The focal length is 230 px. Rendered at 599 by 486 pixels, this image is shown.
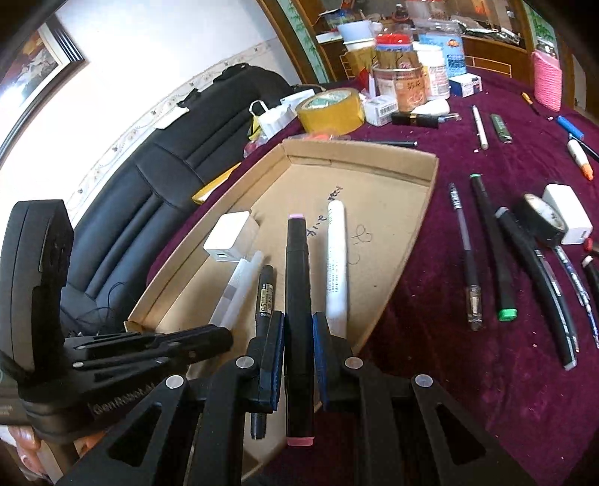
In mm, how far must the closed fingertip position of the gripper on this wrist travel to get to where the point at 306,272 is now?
29

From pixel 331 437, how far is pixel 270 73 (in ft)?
5.325

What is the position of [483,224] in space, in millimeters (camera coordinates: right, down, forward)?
(166, -29, 152)

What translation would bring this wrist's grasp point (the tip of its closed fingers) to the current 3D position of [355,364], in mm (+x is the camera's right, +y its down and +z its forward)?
(21, 4, -52)

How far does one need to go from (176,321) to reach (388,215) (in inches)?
9.53

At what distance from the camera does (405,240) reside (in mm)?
176

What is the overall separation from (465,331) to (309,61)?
1.841 meters

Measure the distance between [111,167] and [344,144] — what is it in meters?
1.278

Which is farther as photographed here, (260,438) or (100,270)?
(100,270)

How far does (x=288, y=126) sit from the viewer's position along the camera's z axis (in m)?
0.381

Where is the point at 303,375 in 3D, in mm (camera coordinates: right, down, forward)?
(4, 58, 103)

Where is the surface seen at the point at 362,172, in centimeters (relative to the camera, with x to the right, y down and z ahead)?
(7.6, -9.6, 24.1)

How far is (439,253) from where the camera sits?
0.161 m

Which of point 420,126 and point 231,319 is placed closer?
point 231,319

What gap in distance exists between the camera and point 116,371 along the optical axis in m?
0.066

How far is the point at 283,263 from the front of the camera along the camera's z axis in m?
0.209

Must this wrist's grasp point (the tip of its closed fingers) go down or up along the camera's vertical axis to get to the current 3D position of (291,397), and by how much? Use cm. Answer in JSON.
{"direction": "down", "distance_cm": 3.1}

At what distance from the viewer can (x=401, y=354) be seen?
133 mm

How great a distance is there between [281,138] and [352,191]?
0.657ft

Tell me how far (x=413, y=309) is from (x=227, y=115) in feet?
4.103

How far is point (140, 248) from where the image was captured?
885 millimetres

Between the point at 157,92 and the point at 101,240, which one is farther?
the point at 157,92

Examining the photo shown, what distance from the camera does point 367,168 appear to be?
0.234 m

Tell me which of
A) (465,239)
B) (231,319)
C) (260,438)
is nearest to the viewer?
(260,438)

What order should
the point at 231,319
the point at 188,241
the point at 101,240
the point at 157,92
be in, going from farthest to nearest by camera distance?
the point at 157,92 > the point at 101,240 > the point at 188,241 > the point at 231,319

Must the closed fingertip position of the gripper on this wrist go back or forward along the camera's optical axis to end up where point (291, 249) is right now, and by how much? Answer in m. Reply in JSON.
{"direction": "forward", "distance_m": 0.019}

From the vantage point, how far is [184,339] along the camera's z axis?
0.418 ft
